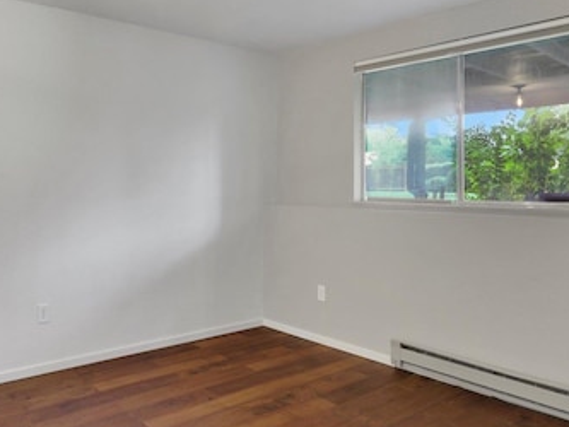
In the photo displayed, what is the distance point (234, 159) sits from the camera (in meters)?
4.33

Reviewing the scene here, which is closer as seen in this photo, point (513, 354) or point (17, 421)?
point (17, 421)

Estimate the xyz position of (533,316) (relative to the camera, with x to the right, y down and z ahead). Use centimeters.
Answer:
(137, 57, 312)

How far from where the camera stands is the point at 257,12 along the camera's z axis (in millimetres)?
3381

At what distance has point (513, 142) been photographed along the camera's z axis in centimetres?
326

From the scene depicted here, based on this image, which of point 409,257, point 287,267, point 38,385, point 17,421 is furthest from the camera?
point 287,267

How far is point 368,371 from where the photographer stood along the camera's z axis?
361 centimetres

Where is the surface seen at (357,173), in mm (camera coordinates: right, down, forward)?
(545, -318, 4030)

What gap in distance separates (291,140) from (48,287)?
229cm

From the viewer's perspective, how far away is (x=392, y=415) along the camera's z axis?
2.94 meters

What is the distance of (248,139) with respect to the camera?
442cm

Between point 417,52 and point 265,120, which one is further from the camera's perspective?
point 265,120

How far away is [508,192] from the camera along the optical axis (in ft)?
10.9

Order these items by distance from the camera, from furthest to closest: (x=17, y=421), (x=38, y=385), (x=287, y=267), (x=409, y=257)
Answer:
(x=287, y=267)
(x=409, y=257)
(x=38, y=385)
(x=17, y=421)

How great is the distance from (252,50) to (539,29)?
2180mm

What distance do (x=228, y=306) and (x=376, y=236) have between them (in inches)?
55.3

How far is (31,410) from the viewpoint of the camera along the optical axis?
2737 mm

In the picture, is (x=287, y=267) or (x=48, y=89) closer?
(x=48, y=89)

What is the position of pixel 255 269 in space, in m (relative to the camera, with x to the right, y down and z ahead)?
(-0.27, 0.48, 4.57)

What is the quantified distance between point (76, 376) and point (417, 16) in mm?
3279

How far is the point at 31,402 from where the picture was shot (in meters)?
2.84

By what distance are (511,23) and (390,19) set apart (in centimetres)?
78

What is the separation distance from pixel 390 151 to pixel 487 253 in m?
1.03
